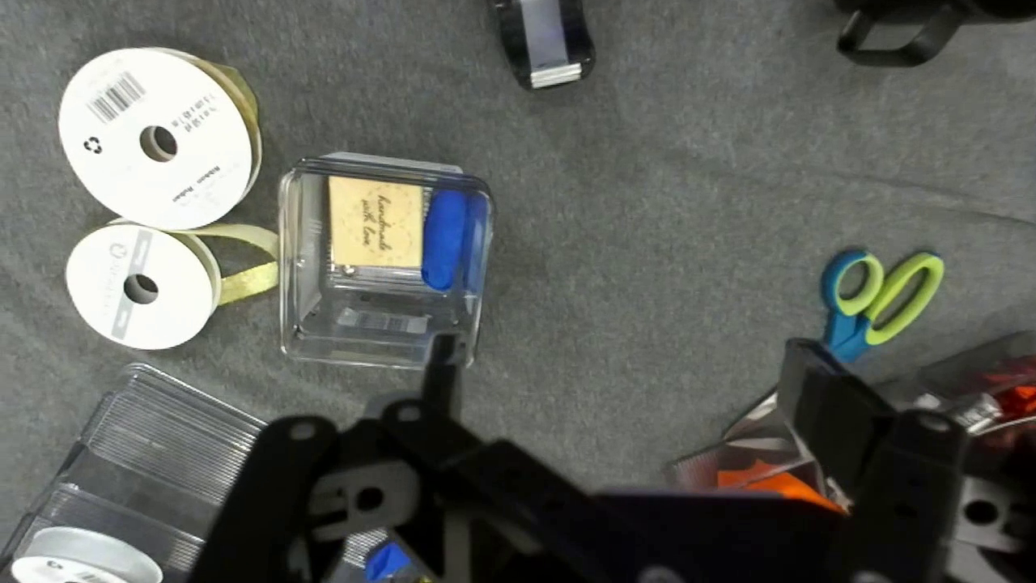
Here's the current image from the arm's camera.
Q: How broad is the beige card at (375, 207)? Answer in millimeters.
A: Around 51 millimeters, I'd say.
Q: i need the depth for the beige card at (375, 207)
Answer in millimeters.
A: Its depth is about 329 millimeters.
